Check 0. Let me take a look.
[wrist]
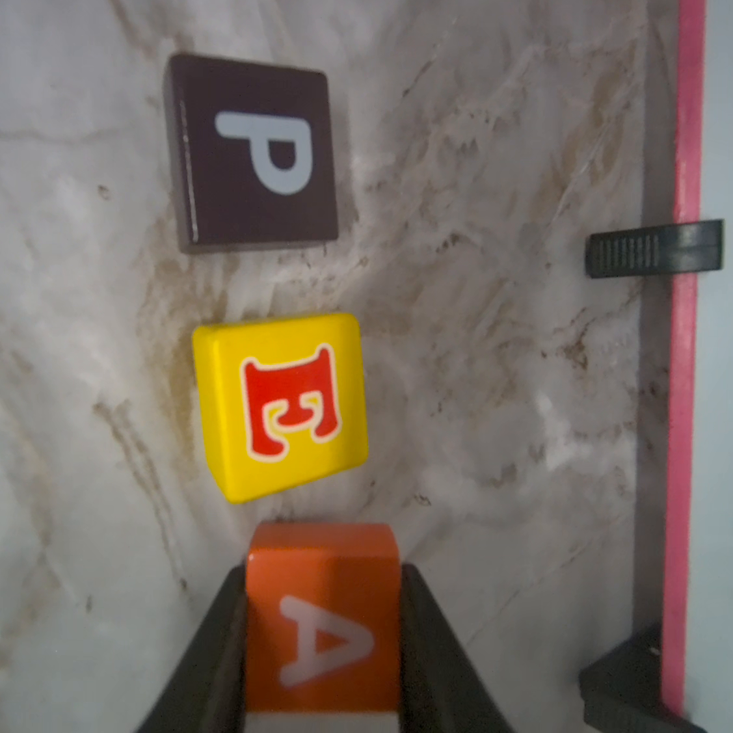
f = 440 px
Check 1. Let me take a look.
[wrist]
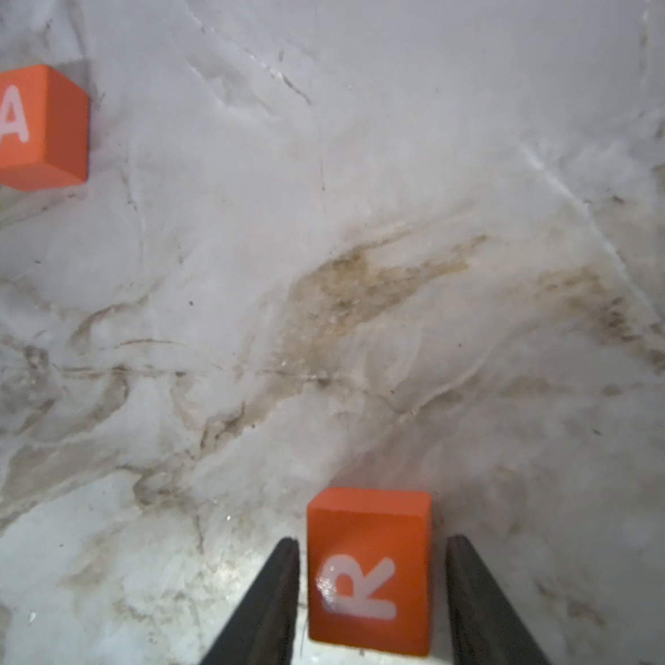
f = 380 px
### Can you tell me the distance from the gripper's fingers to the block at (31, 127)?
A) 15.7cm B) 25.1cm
A)

